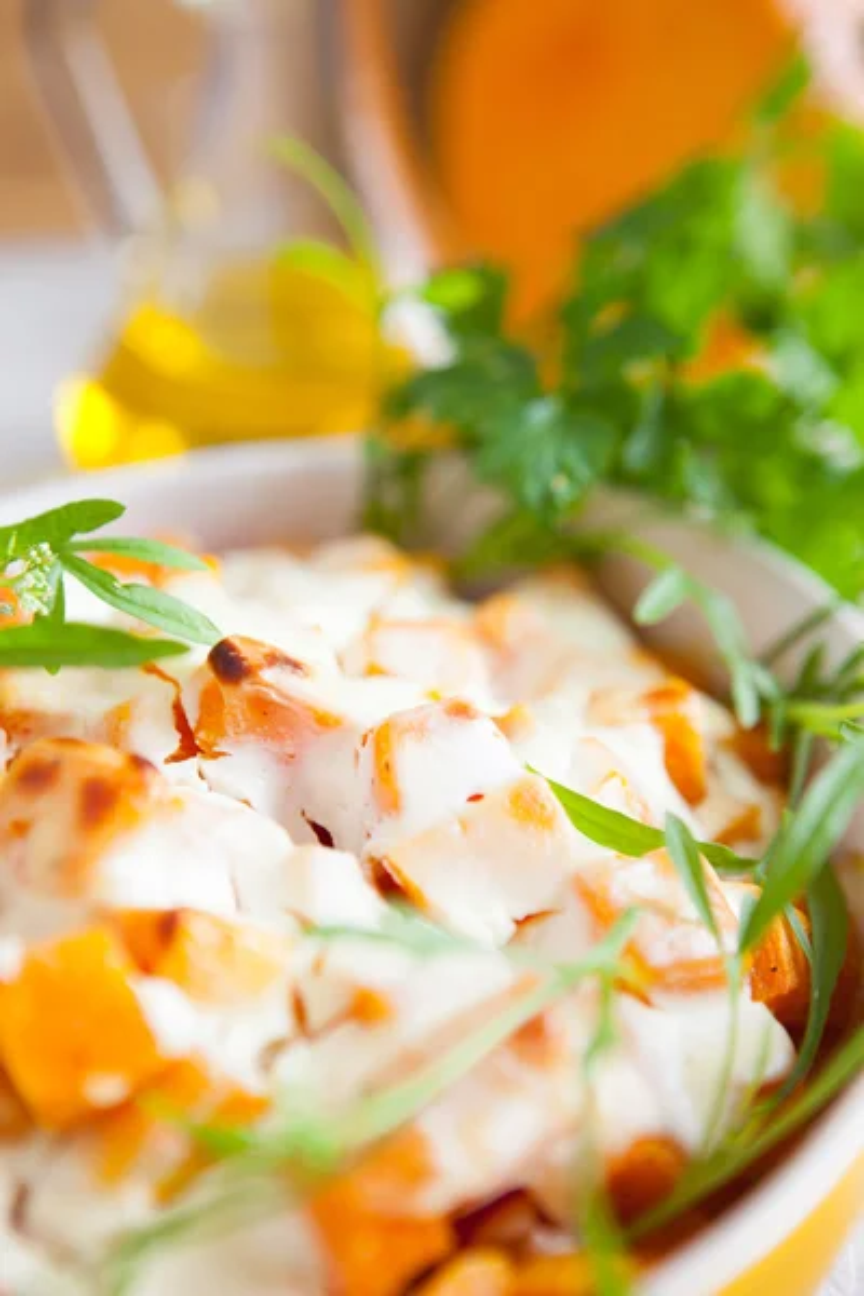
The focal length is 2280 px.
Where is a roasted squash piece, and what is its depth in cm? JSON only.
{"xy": [204, 953], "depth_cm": 28.7}
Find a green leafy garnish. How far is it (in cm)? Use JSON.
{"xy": [633, 832], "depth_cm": 31.5}
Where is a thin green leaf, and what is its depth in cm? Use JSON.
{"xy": [821, 966], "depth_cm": 32.1}
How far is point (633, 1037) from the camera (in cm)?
29.5
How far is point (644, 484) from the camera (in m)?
0.430
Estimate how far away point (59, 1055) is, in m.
0.275
